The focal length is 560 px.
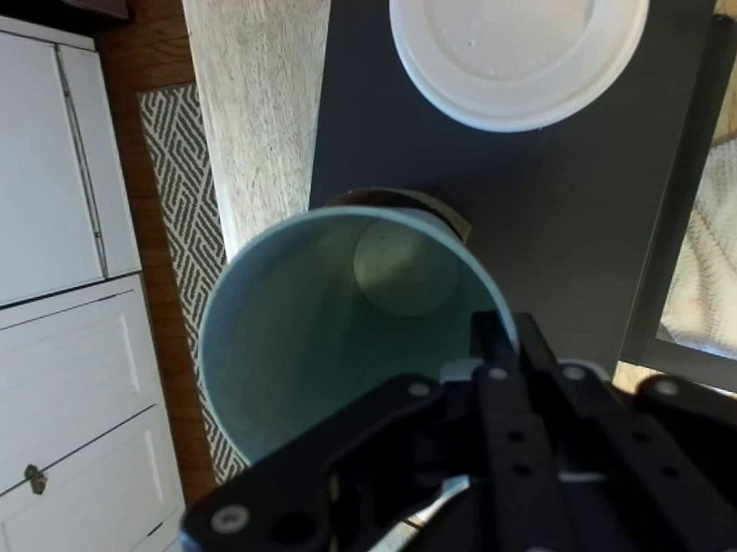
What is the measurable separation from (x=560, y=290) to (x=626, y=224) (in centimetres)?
5.1

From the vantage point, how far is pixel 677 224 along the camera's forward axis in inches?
17.42

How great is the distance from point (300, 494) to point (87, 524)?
1753 mm

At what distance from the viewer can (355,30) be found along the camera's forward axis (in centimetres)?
32.1

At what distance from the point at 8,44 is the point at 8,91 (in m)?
0.108

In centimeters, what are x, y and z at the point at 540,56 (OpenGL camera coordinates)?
(5.8, 7.4, -18.6)

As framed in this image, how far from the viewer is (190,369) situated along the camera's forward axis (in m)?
1.748

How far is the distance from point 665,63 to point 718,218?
222 mm

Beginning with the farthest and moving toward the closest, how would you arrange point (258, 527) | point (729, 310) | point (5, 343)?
1. point (5, 343)
2. point (729, 310)
3. point (258, 527)

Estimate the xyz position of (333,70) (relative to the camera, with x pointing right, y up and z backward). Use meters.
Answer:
(-0.020, 0.120, -0.330)

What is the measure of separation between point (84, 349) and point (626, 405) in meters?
1.647

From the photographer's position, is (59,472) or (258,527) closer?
(258,527)

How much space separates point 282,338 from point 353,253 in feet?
0.218

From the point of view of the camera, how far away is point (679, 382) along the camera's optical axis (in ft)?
0.385

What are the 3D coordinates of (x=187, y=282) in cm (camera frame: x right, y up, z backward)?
(-52.4, -1.9, -167.8)

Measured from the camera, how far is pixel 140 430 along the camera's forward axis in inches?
67.96

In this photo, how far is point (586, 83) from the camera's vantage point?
0.187 metres

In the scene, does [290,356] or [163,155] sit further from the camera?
[163,155]

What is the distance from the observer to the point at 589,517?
8.5 cm

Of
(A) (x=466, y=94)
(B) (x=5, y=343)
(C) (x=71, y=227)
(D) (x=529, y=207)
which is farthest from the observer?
(C) (x=71, y=227)

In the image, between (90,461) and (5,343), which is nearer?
(5,343)

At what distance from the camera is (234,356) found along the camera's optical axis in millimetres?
180

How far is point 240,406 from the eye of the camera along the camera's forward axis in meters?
0.178
